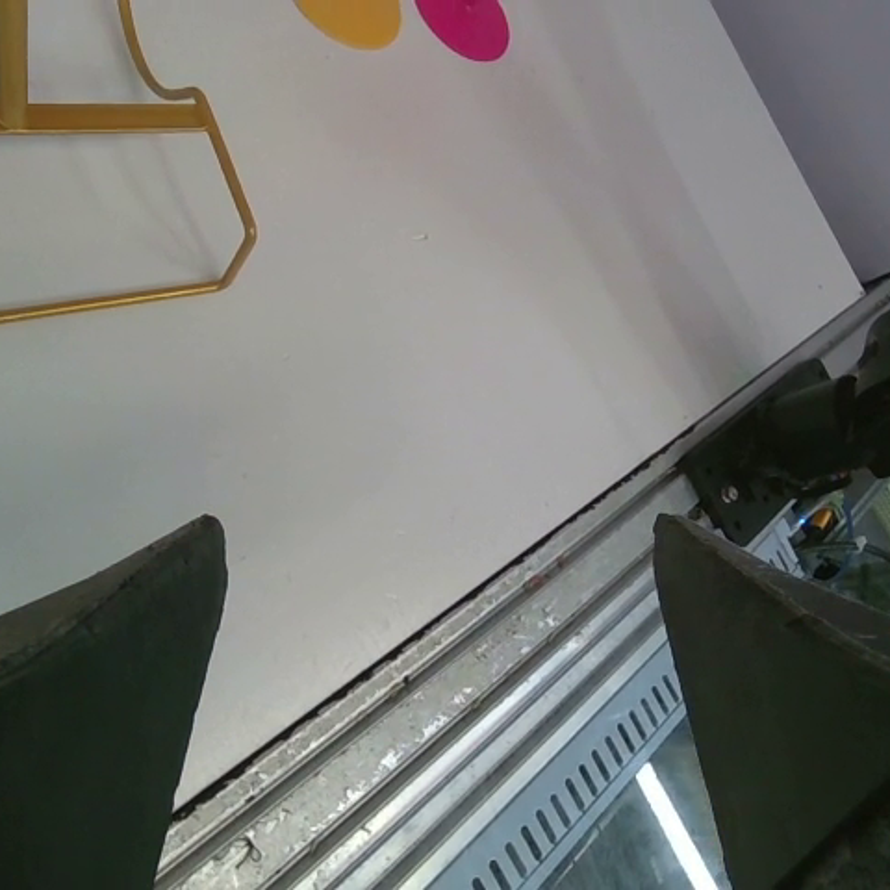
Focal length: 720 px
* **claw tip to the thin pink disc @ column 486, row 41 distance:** 17 in
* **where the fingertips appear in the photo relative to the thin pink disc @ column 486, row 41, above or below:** below
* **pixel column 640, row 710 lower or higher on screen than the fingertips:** lower
